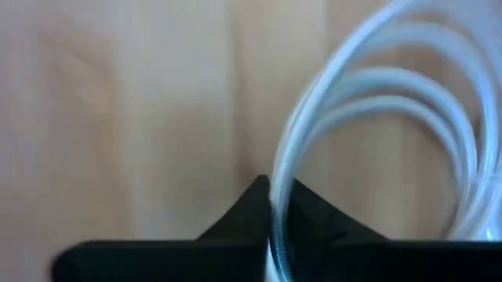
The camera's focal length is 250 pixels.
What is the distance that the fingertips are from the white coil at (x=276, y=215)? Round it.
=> 1 inch
